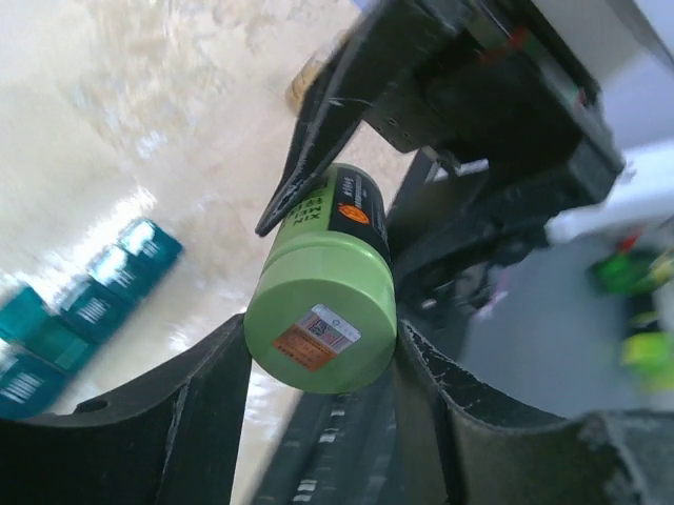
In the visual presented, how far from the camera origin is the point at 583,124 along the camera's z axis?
13.2cm

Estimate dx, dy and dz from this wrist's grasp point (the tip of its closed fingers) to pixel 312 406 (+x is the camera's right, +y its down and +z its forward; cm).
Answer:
(-2.0, 11.0, 21.7)

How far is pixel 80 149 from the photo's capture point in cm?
30.9

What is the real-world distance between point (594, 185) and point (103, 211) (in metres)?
0.315

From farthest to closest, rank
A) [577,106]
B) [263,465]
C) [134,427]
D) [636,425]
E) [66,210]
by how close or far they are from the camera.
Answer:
[263,465] → [66,210] → [577,106] → [134,427] → [636,425]

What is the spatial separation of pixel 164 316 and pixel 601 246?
77.3cm

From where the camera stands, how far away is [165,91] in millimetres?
362

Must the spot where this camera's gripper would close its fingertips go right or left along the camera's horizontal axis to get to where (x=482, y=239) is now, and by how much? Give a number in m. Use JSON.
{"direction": "right", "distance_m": 0.067}

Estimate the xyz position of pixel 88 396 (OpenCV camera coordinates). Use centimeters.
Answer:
(-17.0, 9.4, 27.1)

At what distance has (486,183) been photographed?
0.166 m

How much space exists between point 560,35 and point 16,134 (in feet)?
1.119

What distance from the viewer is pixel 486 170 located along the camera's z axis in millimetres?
174

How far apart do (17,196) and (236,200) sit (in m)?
0.159

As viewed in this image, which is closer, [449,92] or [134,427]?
[134,427]

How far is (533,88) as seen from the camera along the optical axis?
0.422 ft

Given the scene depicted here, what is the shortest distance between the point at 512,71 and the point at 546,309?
1.837 feet

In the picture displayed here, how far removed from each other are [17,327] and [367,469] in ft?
0.957

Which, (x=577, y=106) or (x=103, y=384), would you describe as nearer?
(x=577, y=106)

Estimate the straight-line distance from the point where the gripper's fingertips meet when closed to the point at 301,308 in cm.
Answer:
2.7

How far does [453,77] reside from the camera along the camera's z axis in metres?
0.145

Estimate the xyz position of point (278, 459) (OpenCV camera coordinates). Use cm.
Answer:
(-5.4, 16.7, 33.5)

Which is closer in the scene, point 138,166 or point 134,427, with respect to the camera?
point 134,427

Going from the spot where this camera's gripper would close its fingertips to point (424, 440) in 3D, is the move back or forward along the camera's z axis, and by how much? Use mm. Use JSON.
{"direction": "back", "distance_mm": 62}

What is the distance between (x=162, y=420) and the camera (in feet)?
0.227

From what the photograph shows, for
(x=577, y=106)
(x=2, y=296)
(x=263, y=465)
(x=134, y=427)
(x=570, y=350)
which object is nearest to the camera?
(x=134, y=427)

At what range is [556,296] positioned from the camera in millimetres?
635

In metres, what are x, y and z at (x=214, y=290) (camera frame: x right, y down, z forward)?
(-0.107, 0.029, 0.340)
